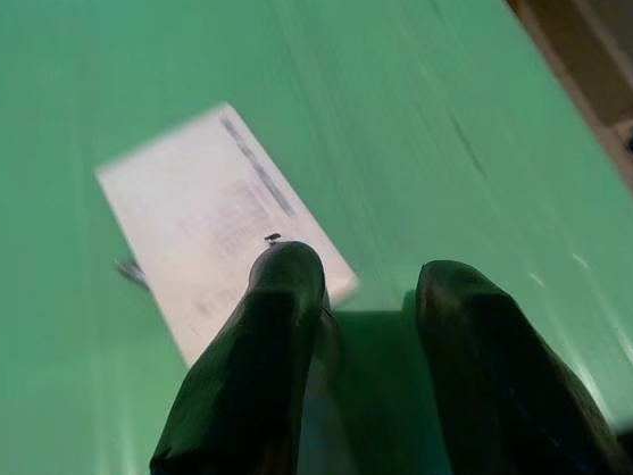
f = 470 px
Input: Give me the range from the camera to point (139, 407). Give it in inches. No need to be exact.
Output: 5 inches
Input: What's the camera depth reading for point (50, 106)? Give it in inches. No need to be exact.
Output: 7 inches
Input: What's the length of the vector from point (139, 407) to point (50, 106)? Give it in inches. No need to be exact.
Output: 5 inches
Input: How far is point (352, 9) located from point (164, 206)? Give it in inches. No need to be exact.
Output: 5 inches
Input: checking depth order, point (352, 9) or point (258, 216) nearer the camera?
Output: Point (258, 216)
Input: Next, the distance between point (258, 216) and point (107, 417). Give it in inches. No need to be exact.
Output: 3 inches
